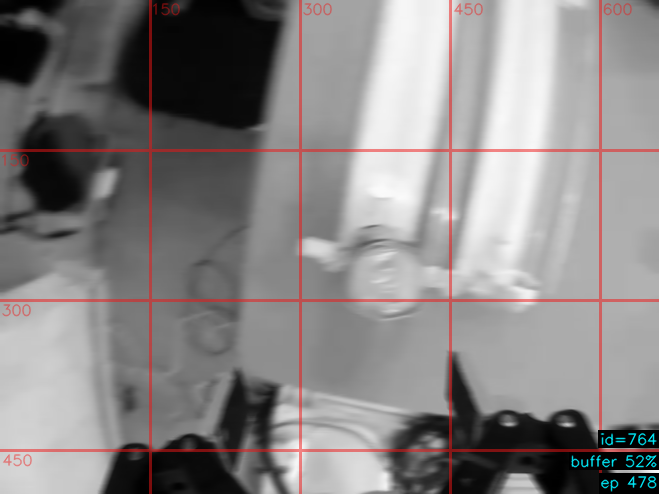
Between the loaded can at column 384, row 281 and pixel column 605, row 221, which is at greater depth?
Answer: Farther: pixel column 605, row 221
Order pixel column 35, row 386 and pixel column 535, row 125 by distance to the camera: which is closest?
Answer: The nearer one is pixel column 535, row 125.
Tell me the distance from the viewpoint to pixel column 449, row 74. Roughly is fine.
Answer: Close to 33 centimetres.
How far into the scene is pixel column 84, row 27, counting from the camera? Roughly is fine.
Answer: Its depth is about 98 centimetres.
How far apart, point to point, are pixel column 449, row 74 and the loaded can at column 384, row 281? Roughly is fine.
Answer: Just about 24 centimetres.
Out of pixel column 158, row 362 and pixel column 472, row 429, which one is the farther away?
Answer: Probably pixel column 158, row 362.
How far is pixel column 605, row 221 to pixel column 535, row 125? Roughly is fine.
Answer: It's about 14 centimetres.
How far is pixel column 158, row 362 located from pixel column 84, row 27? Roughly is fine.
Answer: 144 centimetres
